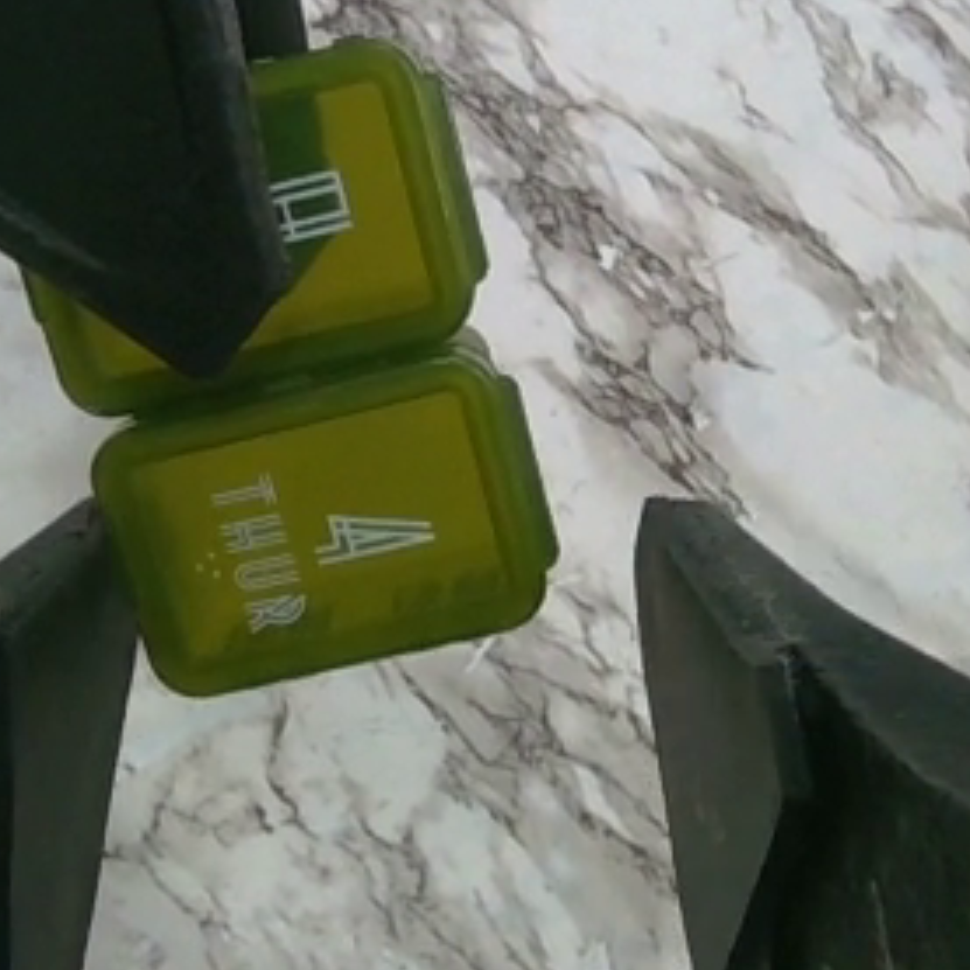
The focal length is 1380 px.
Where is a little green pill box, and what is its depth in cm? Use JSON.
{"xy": [327, 523], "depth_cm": 12.8}
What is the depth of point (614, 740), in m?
0.334
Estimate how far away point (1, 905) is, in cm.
9.8
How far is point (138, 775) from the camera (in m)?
0.297
